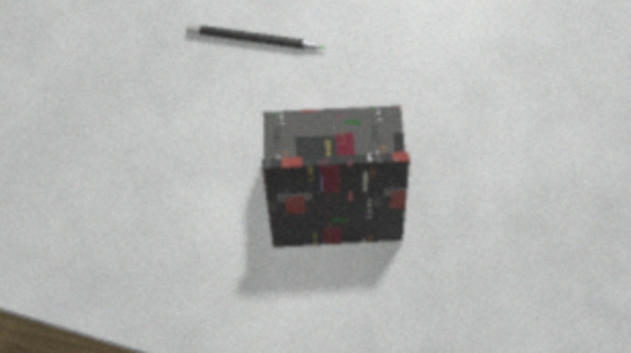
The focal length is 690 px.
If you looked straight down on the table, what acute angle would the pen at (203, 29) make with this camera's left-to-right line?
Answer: 9 degrees
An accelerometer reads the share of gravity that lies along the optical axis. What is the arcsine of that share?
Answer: 73 degrees
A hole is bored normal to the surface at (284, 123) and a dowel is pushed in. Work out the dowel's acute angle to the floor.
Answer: 90 degrees
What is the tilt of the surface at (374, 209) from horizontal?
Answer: 64 degrees
